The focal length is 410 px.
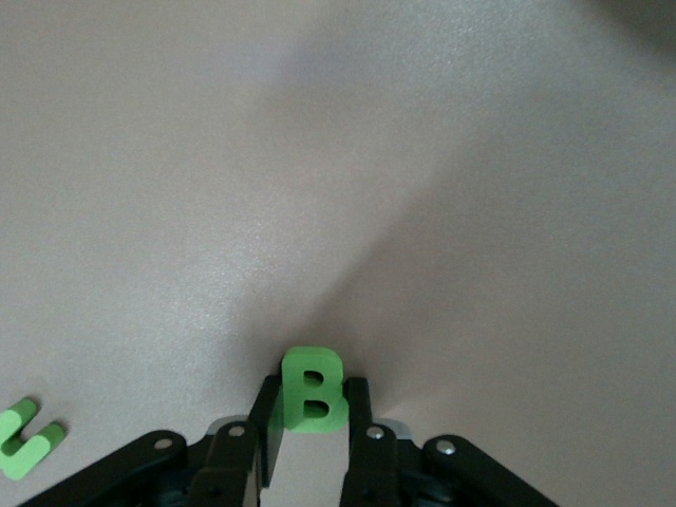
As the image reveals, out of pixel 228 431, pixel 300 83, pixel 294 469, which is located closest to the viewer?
pixel 228 431

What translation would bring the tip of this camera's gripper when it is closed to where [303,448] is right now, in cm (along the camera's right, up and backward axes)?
(-0.5, -1.3, 0.3)

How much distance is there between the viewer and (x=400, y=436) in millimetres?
136

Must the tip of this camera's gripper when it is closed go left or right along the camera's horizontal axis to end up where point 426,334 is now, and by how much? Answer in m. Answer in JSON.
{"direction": "right", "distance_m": 0.042}

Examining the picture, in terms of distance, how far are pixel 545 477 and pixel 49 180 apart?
0.220 meters

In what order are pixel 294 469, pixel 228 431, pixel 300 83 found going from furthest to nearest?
pixel 294 469 → pixel 300 83 → pixel 228 431

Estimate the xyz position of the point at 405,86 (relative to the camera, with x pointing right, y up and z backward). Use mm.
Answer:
(22, 59, -139)

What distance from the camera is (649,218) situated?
0.471ft

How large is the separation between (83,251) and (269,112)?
0.086 metres

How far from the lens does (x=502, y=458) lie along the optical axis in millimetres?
160

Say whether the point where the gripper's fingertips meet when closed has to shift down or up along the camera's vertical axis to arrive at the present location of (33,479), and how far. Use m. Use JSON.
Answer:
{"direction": "down", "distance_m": 0.028}

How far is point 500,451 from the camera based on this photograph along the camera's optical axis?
159mm

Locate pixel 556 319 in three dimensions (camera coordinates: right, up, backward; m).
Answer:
(0.079, -0.023, -0.150)

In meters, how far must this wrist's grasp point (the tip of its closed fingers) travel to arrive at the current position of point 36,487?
0.119

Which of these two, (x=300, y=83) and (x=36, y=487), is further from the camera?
(x=36, y=487)

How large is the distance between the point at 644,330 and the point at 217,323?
15.9 cm

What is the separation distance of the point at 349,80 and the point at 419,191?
45 mm

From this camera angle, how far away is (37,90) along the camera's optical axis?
142 millimetres

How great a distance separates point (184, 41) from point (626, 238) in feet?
0.555

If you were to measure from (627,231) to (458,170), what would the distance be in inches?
2.54

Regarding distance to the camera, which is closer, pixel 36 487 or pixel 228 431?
pixel 228 431

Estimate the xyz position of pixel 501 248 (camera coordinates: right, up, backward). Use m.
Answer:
(0.057, 0.003, -0.147)

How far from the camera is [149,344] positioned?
0.513 feet

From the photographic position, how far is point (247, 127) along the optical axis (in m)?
0.142

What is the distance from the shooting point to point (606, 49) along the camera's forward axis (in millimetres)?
135

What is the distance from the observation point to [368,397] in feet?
0.470
